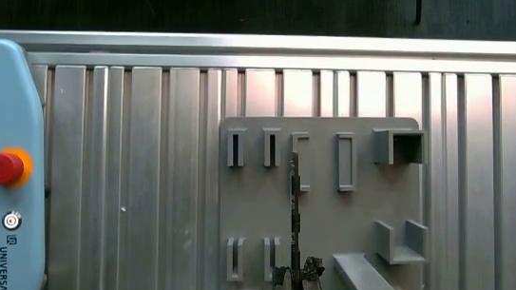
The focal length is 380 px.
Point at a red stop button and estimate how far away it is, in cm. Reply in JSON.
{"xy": [4, 167], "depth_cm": 33.2}
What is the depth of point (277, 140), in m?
0.368
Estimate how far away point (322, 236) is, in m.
0.387
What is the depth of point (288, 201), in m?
0.387
